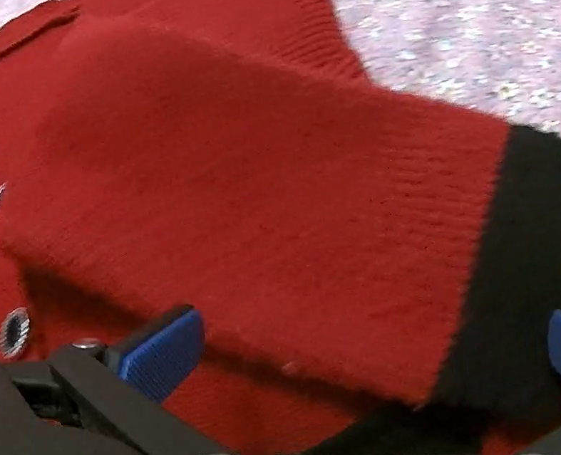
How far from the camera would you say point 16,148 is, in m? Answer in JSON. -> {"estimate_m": 0.262}
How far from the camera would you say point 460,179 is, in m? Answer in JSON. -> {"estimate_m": 0.177}
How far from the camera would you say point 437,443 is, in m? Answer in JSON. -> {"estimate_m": 0.163}
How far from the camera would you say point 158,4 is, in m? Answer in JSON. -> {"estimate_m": 0.283}
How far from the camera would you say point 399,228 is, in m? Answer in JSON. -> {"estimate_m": 0.178}
